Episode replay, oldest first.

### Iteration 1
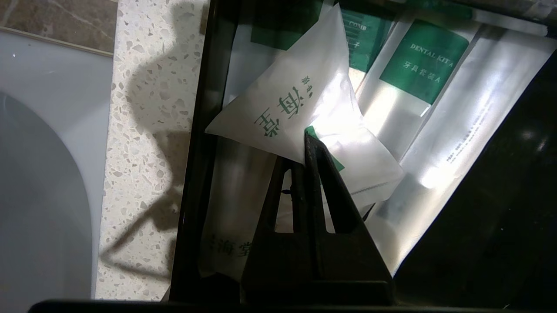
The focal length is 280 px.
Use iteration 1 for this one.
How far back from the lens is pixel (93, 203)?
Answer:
Roughly 437 mm from the viewpoint.

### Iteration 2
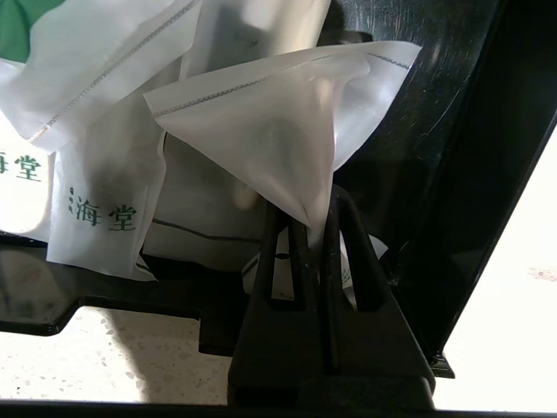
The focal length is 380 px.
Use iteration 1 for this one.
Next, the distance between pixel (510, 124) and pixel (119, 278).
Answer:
About 252 mm.
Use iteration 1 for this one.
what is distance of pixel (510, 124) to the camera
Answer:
Somewhere near 145 mm.
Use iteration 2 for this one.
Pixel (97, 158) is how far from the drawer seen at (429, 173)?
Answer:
About 113 mm apart.
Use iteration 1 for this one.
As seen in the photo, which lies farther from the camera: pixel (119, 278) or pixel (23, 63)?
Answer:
The farther one is pixel (23, 63).
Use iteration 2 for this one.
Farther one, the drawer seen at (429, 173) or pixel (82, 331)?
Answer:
Pixel (82, 331) is farther.
